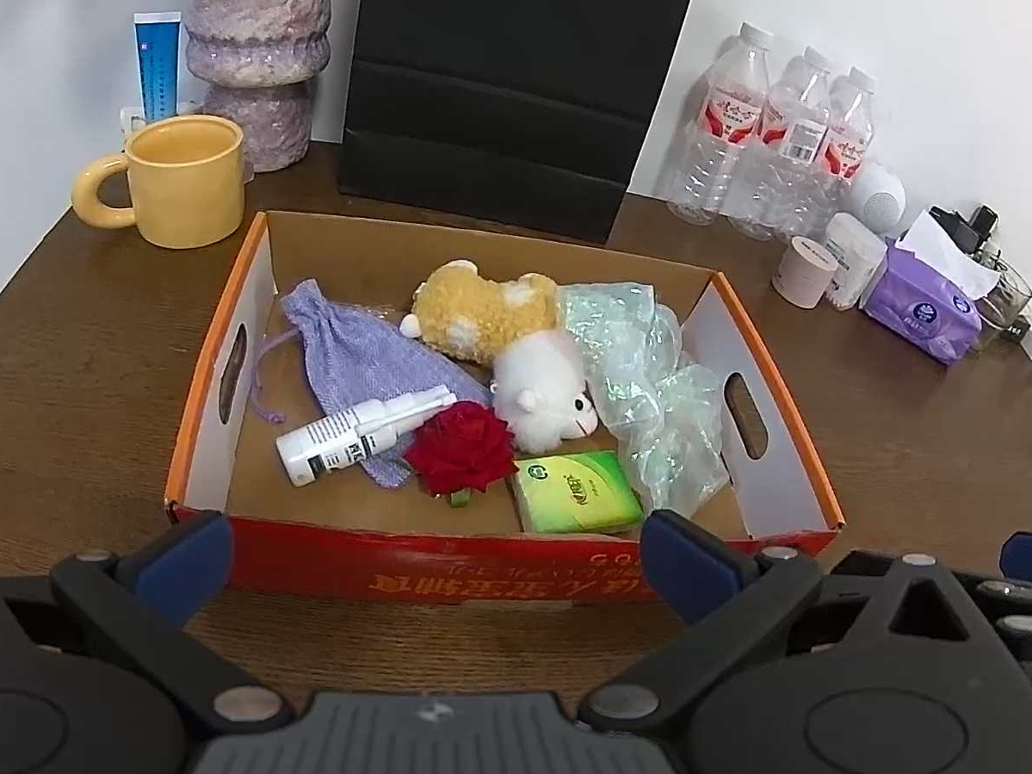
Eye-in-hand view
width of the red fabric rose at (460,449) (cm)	5.4
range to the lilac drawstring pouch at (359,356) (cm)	39.3
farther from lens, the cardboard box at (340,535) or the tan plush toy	tan plush toy
